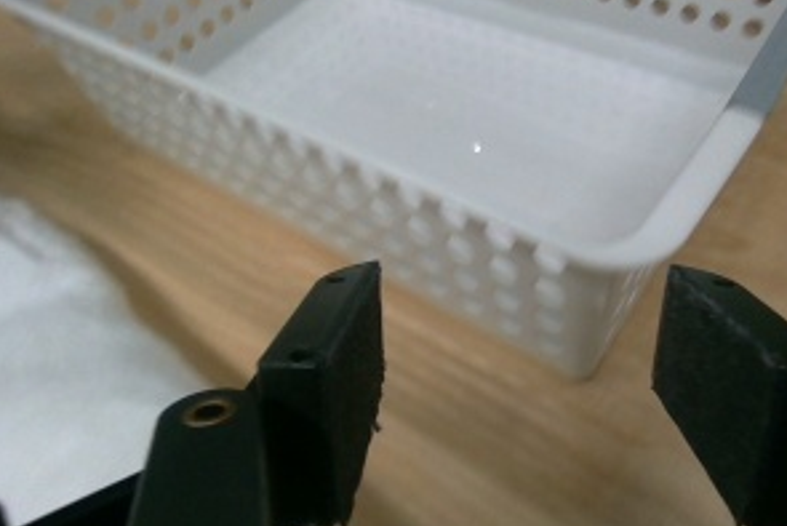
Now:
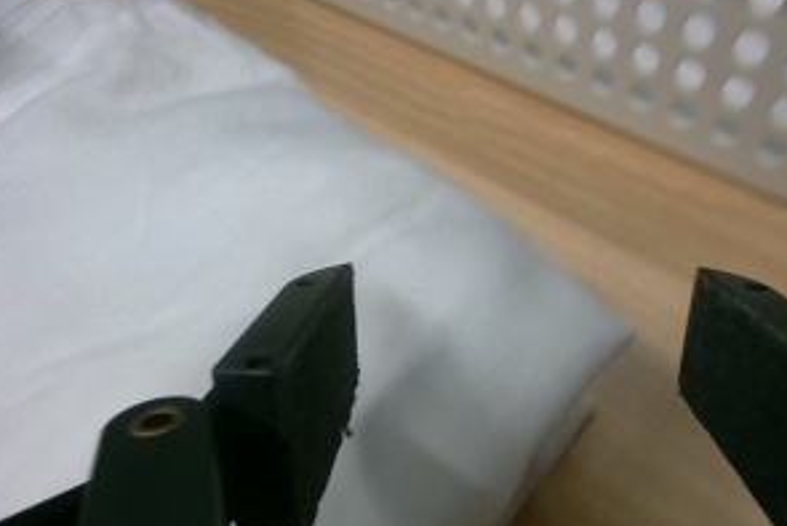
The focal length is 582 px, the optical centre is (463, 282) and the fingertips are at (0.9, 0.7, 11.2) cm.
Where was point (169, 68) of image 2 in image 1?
out of view
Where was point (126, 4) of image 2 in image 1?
out of view
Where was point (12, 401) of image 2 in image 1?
out of view
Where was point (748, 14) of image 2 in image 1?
[491, 246]
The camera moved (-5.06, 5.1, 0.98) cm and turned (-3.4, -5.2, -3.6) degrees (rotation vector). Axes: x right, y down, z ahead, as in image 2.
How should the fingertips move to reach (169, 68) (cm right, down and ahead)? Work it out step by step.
In image 1: out of view, so can't triangulate
Estimated depth ≈ 19.0 cm
Right of the camera ≈ -9.7 cm
Down from the camera ≈ -7.1 cm
Offset = (right, down, depth) - fingertips = (-9.7, -7.1, 19.0) - (0.9, 0.7, 11.2) = (-10.6, -7.8, 7.8) cm
Between the fingers? no
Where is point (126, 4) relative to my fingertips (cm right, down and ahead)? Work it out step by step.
In image 1: out of view, so can't triangulate
Estimated depth ≈ 20.3 cm
Right of the camera ≈ -11.9 cm
Down from the camera ≈ -9.8 cm
Offset = (right, down, depth) - fingertips = (-11.9, -9.8, 20.3) - (0.9, 0.7, 11.2) = (-12.8, -10.5, 9.1) cm
Between the fingers? no
